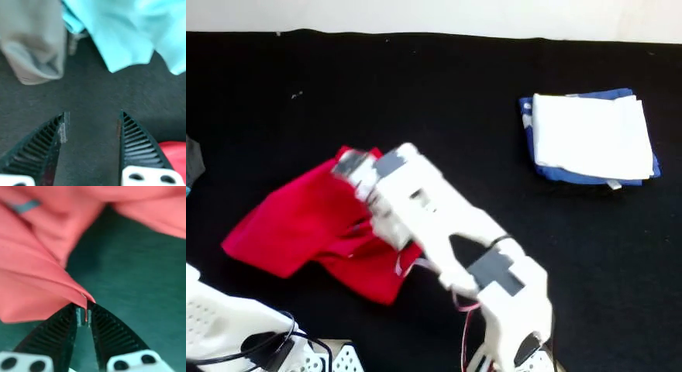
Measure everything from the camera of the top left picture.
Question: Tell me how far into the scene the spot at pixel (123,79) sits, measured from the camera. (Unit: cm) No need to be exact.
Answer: 20 centimeters

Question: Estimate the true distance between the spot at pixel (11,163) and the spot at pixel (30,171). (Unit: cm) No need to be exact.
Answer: 1 centimeter

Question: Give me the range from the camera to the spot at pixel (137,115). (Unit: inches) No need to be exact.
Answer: 8 inches

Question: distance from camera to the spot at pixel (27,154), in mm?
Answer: 92 millimeters

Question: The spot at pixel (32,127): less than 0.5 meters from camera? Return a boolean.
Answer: True

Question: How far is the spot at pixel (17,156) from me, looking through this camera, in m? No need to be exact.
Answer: 0.09 meters

